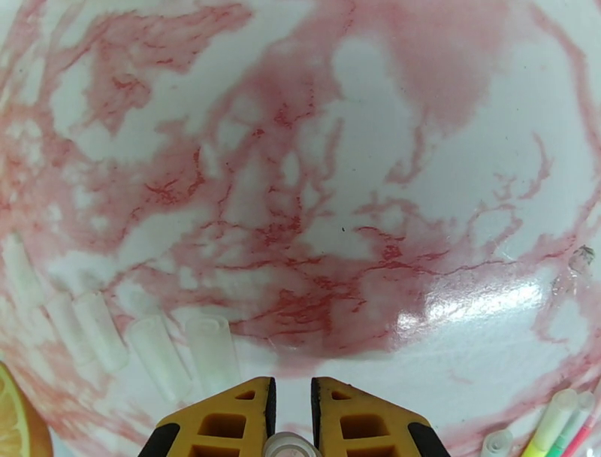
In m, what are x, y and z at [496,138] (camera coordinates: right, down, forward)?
(0.053, -0.025, 0.068)

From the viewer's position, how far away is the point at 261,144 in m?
0.082

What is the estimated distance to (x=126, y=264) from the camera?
10.6 cm

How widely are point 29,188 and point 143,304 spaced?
0.083 metres

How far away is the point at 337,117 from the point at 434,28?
1.45 inches

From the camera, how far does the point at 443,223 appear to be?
79mm

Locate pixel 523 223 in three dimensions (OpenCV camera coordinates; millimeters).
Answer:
(66, -3, 73)

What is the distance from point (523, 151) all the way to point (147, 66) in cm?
11.2

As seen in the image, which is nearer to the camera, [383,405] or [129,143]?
[383,405]

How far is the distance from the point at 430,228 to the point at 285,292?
1.81 inches

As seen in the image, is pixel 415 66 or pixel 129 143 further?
pixel 129 143

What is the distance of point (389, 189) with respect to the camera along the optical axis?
0.259 ft

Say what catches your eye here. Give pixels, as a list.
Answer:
- clear cap [289,446]

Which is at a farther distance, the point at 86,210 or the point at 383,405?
the point at 86,210

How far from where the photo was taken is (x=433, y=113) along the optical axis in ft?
0.229

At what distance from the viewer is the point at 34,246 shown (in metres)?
0.120

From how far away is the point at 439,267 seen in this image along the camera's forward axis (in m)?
0.083

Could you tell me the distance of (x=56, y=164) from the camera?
0.099 metres
